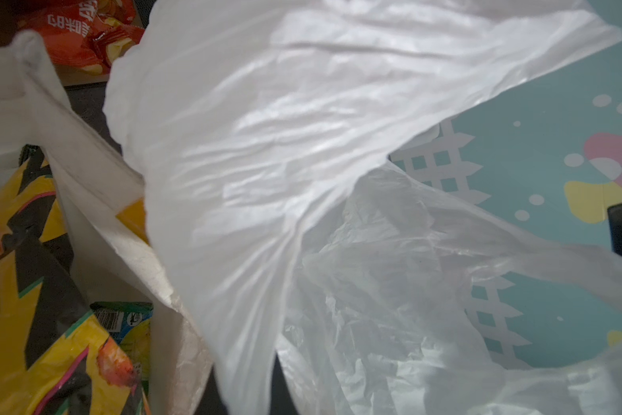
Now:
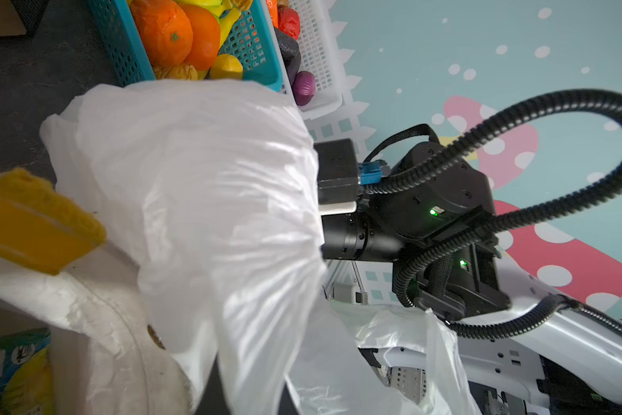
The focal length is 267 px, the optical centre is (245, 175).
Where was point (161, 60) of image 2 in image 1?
hidden
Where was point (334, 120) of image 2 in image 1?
[429, 152]
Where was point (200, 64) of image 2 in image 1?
hidden
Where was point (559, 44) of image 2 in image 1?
out of view
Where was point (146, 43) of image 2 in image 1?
hidden
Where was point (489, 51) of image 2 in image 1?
out of view
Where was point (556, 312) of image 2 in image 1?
out of view
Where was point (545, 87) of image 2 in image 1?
out of view
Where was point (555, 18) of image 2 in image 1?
out of view
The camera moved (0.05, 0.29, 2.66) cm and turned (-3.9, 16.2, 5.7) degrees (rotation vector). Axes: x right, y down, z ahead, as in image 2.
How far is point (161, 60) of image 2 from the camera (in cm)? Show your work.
Same point in image 1: hidden, so can't triangulate
Depth ≈ 29.1 cm
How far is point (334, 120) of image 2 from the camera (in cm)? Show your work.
Same point in image 1: (429, 152)
Lens distortion: small
With the camera's turn undone = (429, 152) rotated by (3.9, -16.2, -5.7) degrees = (331, 125)
Disparity in y = 125 - 120 = 5 px, too small to triangulate
Depth ≈ 69.8 cm
